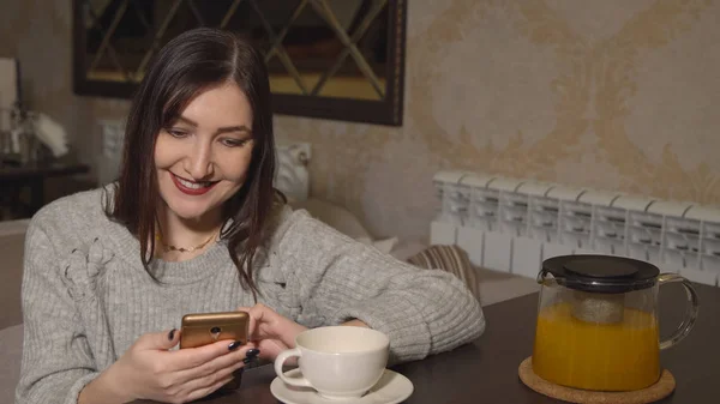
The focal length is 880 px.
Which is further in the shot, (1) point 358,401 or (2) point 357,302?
(2) point 357,302

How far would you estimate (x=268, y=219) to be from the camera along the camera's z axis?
4.34 feet

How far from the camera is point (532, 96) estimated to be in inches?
88.7

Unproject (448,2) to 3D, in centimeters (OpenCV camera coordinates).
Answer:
(24, -55, 243)

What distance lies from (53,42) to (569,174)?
2589 millimetres

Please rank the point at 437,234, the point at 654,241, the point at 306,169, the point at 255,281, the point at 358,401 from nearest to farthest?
the point at 358,401
the point at 255,281
the point at 654,241
the point at 437,234
the point at 306,169

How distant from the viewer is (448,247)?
6.30ft

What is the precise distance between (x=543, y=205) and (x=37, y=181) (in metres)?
2.00

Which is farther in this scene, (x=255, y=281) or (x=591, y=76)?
(x=591, y=76)

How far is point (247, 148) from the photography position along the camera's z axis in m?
1.23

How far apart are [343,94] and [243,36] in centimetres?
144

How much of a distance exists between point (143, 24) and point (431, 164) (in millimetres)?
1496

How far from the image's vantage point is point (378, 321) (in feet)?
3.49

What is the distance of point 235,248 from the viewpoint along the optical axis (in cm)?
131

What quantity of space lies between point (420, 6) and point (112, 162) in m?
1.68

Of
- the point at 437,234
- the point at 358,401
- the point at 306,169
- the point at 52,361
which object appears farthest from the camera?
the point at 306,169

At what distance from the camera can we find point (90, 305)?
3.92ft

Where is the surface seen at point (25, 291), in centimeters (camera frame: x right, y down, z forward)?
(-44, 12, 117)

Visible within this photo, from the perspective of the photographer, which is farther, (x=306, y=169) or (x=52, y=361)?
(x=306, y=169)

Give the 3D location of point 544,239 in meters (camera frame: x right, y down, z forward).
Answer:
(0.46, 0.09, 2.21)

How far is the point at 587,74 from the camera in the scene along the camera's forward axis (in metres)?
2.14

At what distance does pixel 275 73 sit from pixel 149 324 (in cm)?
180

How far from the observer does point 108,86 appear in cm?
361
